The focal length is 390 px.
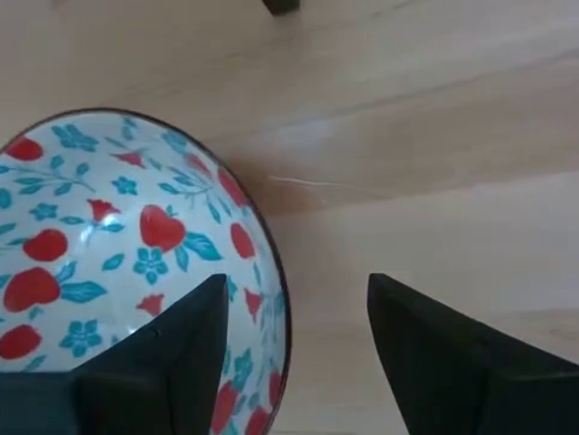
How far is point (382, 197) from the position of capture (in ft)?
0.488

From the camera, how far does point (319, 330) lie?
6.25 inches

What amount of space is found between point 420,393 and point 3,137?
0.727ft

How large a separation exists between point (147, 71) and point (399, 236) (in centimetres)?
12.7

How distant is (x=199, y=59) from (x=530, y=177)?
132 millimetres

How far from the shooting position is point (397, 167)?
0.481 feet

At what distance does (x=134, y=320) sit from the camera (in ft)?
0.533

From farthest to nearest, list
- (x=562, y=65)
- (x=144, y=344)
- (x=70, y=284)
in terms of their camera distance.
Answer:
(x=70, y=284) → (x=562, y=65) → (x=144, y=344)

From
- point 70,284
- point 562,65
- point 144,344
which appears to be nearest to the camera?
point 144,344

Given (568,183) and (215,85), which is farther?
(215,85)

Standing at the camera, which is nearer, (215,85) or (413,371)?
(413,371)

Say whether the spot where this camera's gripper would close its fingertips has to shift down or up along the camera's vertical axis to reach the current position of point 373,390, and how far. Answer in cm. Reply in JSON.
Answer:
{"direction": "down", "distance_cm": 4.8}

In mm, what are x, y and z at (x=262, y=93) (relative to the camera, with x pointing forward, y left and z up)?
(157, 11, 49)

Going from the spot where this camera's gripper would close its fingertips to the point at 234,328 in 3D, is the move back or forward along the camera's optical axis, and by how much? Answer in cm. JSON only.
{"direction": "forward", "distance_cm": 4.0}

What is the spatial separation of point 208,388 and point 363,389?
0.095 meters

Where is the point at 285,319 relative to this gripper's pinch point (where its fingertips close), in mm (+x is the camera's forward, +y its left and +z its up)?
(-7, 4, -7)

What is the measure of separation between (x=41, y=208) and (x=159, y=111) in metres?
0.064

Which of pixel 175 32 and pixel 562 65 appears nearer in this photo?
pixel 562 65

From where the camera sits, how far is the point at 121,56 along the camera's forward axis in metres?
0.171

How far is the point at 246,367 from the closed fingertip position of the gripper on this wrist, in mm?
45

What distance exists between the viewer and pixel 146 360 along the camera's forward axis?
0.058 meters

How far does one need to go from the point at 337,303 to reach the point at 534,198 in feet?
0.254

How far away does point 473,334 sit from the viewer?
0.072m

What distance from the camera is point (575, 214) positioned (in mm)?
134

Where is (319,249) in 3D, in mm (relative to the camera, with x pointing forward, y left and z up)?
(156, -11, -13)

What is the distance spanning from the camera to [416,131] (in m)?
0.144

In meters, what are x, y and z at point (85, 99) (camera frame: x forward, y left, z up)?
(0.178, 0.096, 0.055)
